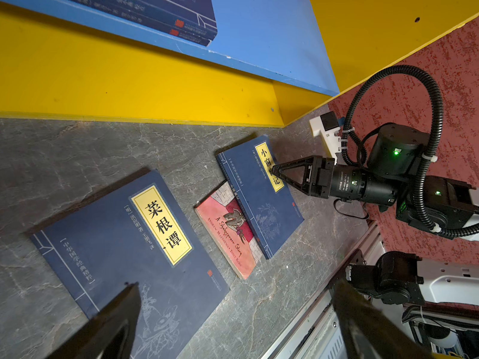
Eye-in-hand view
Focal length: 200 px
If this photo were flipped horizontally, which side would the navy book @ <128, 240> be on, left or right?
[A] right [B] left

[A] right

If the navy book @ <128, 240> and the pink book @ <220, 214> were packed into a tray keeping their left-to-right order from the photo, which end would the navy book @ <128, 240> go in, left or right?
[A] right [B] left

[B] left

